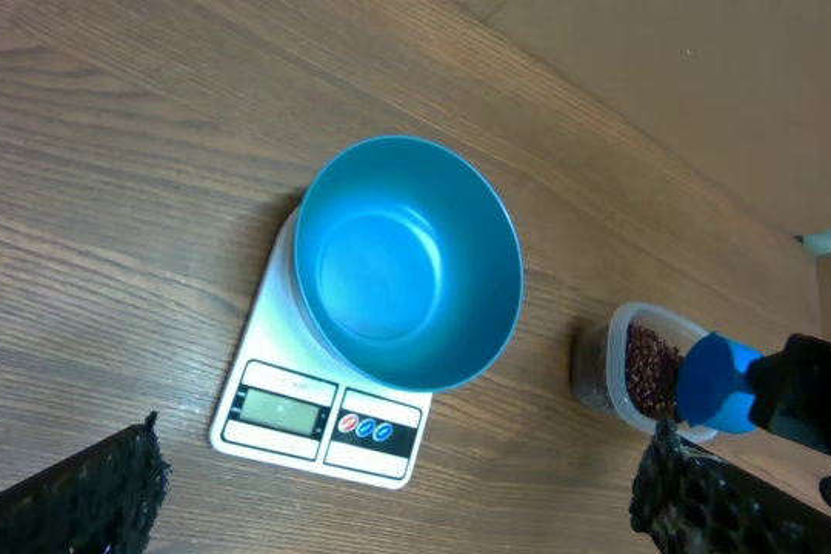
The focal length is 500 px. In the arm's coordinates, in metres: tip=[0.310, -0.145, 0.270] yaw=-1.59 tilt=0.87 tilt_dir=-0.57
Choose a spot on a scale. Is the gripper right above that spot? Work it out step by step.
Scale: pixel (307, 417)
Spot straight below the gripper: (184, 418)
Error right in the picture ≈ 0.076 m
Error up in the picture ≈ 0.000 m
Picture right, in the arm's axes = (cos(yaw), sin(yaw)) = (cos(-1.59), sin(-1.59)) = (-0.019, -1.000)
Picture up, in the arm's axes = (-sin(yaw), cos(yaw)) = (1.000, -0.019)
Move = error right × picture right + error up × picture up = 0.076 × (-0.019, -1.000) + 0.000 × (1.000, -0.019) = (-0.001, -0.076) m
New position = tip + move = (0.310, -0.145) + (-0.001, -0.076) = (0.309, -0.221) m
Length of the move = √((-0.001)² + (-0.076)²) = 0.076 m
Lined up (within 0.02 m)? 0.076 ≥ 0.02, so no
